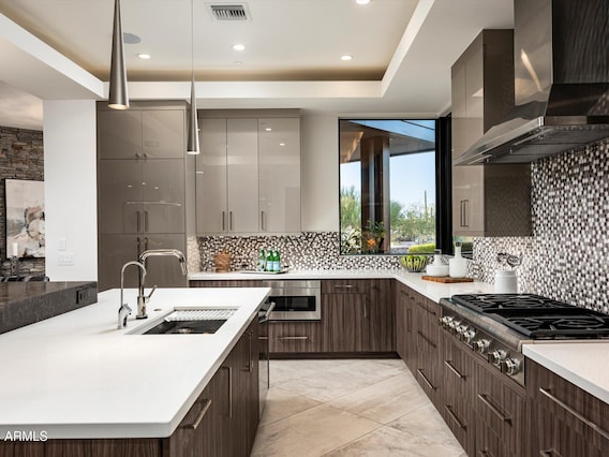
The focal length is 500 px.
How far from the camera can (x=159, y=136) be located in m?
5.06

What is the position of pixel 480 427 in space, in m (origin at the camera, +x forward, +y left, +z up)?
(2.55, -0.91, -1.02)

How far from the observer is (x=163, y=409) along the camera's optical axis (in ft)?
4.08

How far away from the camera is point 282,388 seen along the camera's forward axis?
4.19 m

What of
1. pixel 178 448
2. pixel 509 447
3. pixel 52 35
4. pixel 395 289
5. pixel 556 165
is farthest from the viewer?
pixel 395 289

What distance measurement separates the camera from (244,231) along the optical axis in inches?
212

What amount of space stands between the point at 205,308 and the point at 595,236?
2.13 m

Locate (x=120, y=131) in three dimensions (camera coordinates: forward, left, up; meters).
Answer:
(5.07, 1.86, 0.98)

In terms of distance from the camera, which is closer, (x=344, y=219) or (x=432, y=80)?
(x=432, y=80)

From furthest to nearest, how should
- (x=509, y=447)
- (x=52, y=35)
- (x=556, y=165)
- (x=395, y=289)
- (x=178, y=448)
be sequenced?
(x=395, y=289), (x=52, y=35), (x=556, y=165), (x=509, y=447), (x=178, y=448)

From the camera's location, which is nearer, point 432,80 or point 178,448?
point 178,448

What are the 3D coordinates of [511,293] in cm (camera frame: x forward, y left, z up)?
(326, -137, -43)

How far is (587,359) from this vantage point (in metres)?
1.71

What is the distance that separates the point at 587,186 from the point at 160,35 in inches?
129

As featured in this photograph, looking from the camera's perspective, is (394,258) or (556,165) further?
(394,258)

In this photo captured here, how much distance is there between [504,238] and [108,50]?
3689 millimetres

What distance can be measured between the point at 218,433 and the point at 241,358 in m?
0.66

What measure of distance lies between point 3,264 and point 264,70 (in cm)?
516

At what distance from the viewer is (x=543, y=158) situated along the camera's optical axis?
3.11 m

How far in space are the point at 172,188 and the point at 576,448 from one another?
4256 mm

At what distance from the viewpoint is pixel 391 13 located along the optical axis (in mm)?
3569

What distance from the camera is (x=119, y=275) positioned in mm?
4951

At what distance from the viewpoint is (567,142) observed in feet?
8.06
